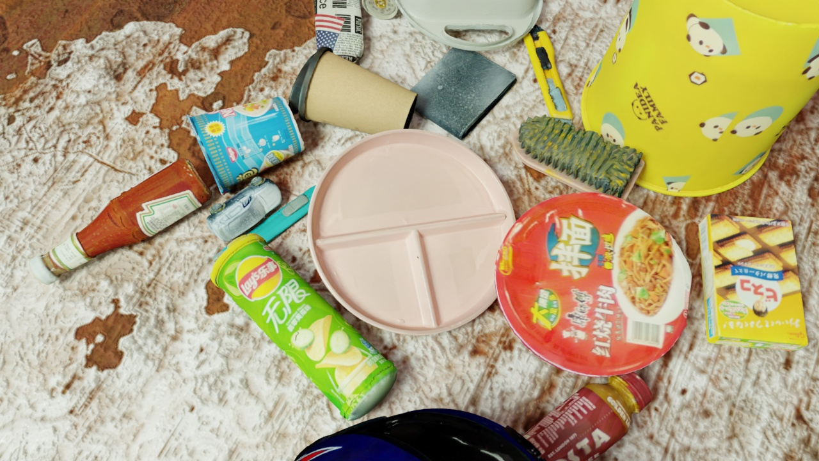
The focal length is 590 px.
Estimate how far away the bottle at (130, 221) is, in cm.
67.0
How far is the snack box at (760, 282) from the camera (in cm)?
62.4
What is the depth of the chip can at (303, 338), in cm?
60.6
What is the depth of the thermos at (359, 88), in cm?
70.7
